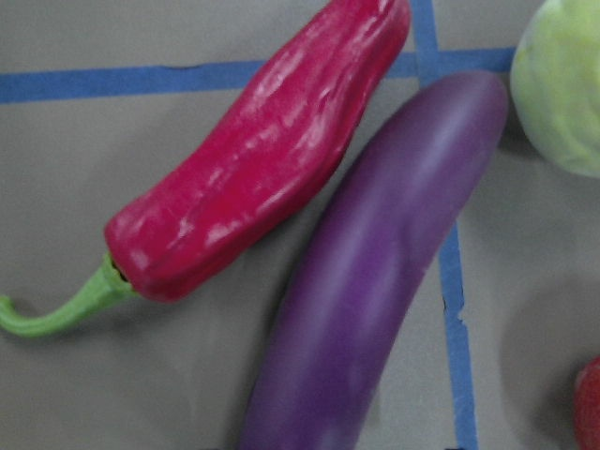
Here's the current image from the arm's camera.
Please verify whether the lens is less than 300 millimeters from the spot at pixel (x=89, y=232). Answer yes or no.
yes
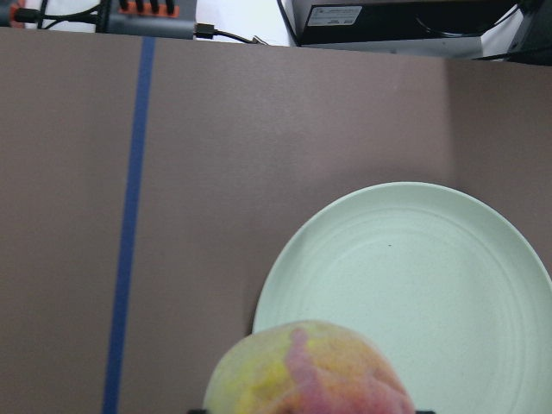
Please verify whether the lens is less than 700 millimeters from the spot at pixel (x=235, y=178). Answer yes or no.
yes
